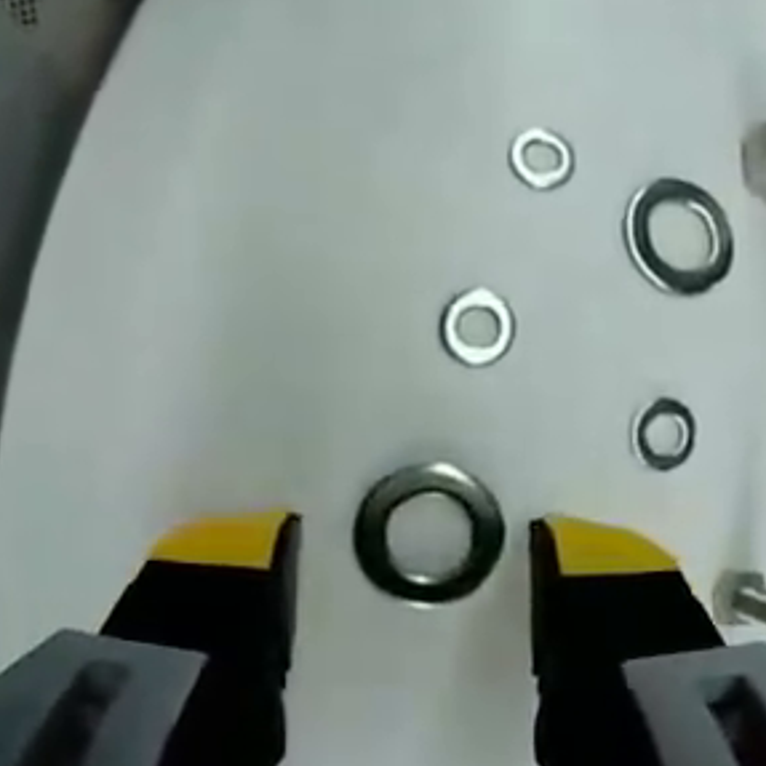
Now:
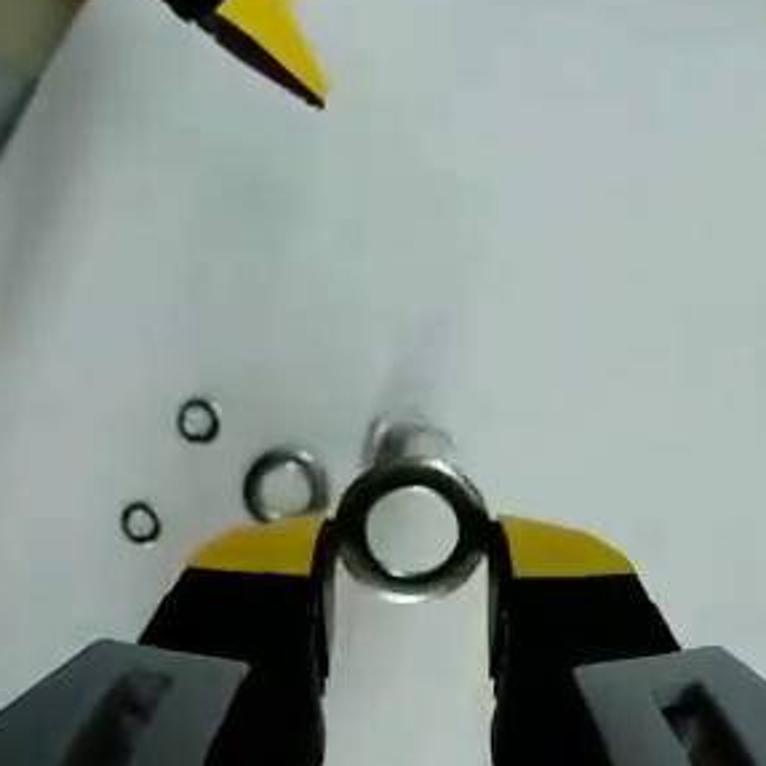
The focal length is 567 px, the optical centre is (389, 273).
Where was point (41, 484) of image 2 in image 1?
[278, 305]
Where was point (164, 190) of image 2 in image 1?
out of view
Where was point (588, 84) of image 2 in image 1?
out of view
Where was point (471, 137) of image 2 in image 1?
out of view
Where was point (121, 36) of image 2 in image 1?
out of view
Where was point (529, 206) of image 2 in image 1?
out of view
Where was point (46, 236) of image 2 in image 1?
out of view
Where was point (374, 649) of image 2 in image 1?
out of view
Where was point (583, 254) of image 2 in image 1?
out of view
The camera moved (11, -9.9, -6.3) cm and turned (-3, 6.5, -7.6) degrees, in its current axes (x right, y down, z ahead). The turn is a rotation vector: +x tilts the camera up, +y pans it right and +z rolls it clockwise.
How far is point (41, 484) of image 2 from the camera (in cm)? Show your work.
Match in image 1: (278, 305)
Lens distortion: too large to triangulate
Depth: about 20.7 cm
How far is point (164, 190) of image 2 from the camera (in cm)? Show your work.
Match in image 1: out of view, so can't triangulate
Depth: about 24.7 cm
